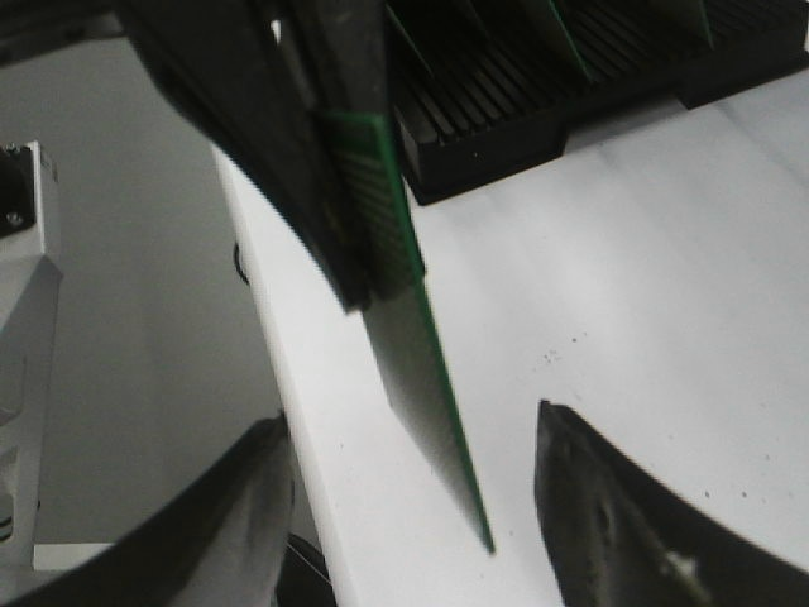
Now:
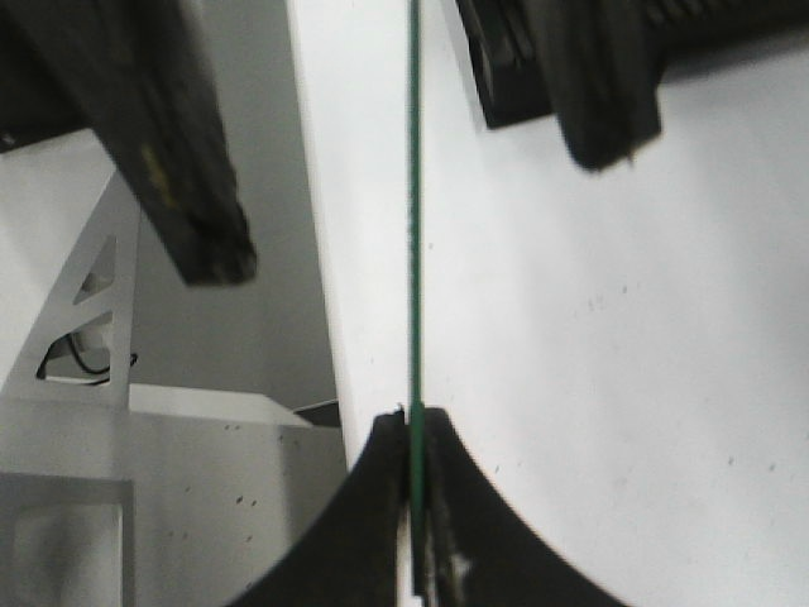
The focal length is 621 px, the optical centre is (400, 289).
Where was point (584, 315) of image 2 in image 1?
[546, 359]
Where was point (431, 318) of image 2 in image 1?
hidden
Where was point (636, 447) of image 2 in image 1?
hidden
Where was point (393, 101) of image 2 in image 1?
hidden
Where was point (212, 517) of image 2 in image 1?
out of view
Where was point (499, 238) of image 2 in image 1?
[450, 300]
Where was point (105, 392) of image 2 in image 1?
[8, 548]
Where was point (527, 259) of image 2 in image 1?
[481, 316]
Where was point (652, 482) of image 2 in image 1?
hidden
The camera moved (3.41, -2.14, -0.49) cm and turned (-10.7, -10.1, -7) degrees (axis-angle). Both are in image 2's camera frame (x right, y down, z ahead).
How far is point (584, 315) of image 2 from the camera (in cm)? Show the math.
In image 1: (546, 359)
Lens distortion: small
Corrected for the turn = (546, 359) rotated by (10.7, 10.1, 7) degrees = (663, 268)
Parallax in x = 663 − 584 = 79 px
Pixels from centre = 663 − 400 = 263 px
Depth = (focal length × move right − pixels from centre × move ahead) ÷ parallax = (621 × 3.41 − 263 × (-0.49)) ÷ 79 = (2117.61 − (-128.87)) ÷ 79 = 2246.48 ÷ 79 = 28.4 cm
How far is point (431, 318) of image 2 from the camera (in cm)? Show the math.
In image 1: hidden, so can't triangulate
Depth by eye ≈ 29.9 cm
